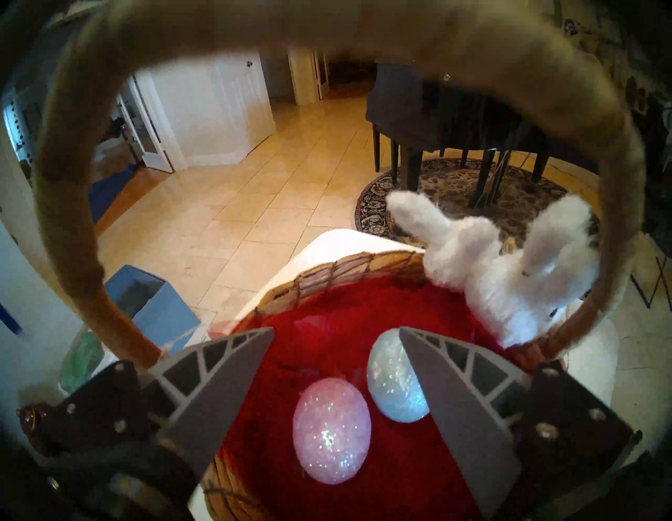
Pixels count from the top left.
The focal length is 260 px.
Measured from the camera, is the pink glitter egg at pixel (x=332, y=429) farther than the spot at (x=260, y=209)? Write 1 for yes and 0 for no.
0

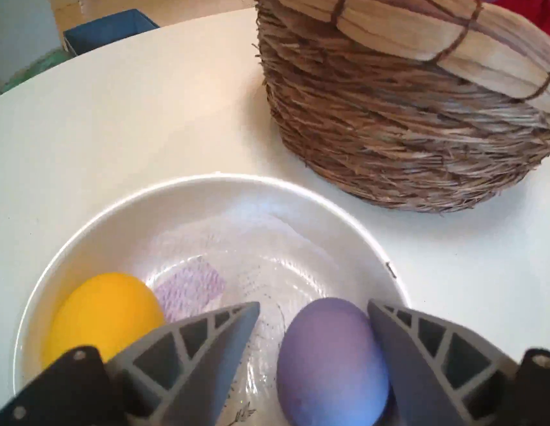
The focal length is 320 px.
Measured from the camera, is the white bowl at pixel (x=34, y=301) farther than the spot at (x=162, y=218)? Write 1 for yes and 0 for no.
0

